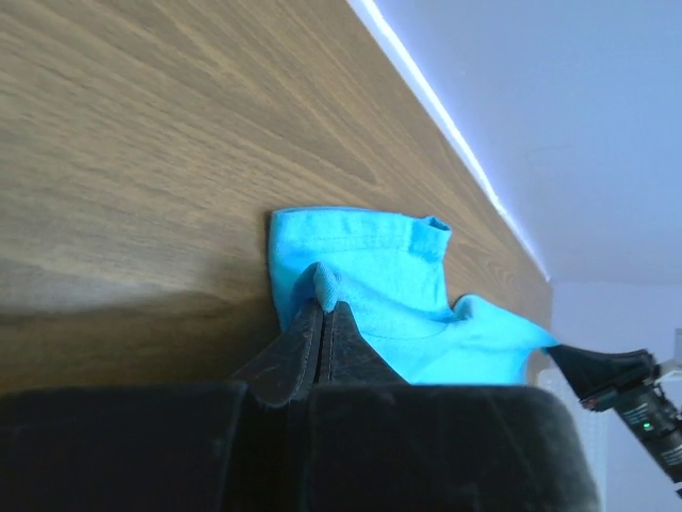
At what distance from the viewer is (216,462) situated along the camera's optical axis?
0.034 meters

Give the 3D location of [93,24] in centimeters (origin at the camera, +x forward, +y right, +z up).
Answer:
(10.1, -6.1, 5.8)

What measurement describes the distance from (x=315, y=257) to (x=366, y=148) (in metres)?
0.072

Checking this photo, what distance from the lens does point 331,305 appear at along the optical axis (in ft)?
0.437

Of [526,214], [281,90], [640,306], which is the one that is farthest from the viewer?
[640,306]

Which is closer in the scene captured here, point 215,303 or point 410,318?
point 215,303

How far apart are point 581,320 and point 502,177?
0.635 m

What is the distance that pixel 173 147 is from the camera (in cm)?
12.0

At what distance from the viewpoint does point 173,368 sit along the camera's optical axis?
12.1 centimetres

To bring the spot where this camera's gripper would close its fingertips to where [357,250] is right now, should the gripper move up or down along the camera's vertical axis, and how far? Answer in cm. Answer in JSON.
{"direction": "up", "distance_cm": 2.2}

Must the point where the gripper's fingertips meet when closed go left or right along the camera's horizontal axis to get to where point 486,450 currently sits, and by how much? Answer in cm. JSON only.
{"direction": "right", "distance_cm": 1.6}

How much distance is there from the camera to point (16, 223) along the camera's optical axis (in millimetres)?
88

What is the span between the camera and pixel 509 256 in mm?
526

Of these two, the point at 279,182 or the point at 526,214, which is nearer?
the point at 279,182

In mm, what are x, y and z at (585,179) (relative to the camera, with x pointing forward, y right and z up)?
(423, 247, 84)

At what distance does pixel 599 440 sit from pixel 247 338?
36.88 inches

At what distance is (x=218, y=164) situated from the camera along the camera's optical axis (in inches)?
5.27

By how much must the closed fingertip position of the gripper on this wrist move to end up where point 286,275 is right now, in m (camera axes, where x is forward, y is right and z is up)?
(0.009, -0.016, 0.011)

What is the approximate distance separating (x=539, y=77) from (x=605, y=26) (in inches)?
1.95

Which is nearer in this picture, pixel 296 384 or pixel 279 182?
pixel 296 384

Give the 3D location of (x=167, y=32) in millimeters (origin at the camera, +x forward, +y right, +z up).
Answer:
(117, -50, 65)

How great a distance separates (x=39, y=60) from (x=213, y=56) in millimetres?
52

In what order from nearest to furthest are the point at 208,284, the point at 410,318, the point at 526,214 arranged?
the point at 208,284, the point at 410,318, the point at 526,214

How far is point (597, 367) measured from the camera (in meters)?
0.562

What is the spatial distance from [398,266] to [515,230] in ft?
1.280

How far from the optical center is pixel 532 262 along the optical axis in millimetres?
680

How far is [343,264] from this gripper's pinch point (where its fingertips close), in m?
0.046
